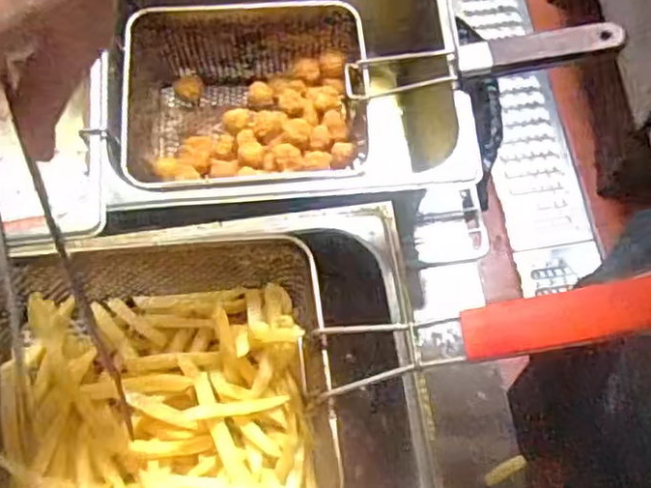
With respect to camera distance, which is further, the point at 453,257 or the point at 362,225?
the point at 453,257

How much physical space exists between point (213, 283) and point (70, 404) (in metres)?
0.13

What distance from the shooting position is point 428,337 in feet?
2.33

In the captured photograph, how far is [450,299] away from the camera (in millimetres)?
726

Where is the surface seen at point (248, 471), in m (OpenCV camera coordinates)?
(-0.054, 0.160, 0.484)

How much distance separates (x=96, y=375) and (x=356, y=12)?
16.04 inches

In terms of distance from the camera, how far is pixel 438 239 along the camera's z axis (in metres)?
0.71

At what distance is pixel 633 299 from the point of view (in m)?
0.40

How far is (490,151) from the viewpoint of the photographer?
1.11 metres

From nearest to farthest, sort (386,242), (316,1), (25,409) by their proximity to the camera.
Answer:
1. (25,409)
2. (386,242)
3. (316,1)

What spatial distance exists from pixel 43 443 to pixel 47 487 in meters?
0.03

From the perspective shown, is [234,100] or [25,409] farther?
[234,100]

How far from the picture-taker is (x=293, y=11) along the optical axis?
0.68 meters

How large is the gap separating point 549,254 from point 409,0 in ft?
3.37

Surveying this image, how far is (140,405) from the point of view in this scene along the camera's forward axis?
47.7 cm

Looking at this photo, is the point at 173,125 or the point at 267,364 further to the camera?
the point at 173,125

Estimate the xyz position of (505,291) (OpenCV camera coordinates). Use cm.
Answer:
(40.1, 10.6, 153.8)

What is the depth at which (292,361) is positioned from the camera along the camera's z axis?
509 mm

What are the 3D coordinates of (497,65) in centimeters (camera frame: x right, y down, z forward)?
(15.0, -15.5, 61.2)

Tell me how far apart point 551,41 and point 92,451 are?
494 millimetres

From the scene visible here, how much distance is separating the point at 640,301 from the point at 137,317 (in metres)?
0.35

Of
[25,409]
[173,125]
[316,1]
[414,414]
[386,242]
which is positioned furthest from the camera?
[173,125]

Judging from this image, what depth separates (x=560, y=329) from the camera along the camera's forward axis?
0.41 m
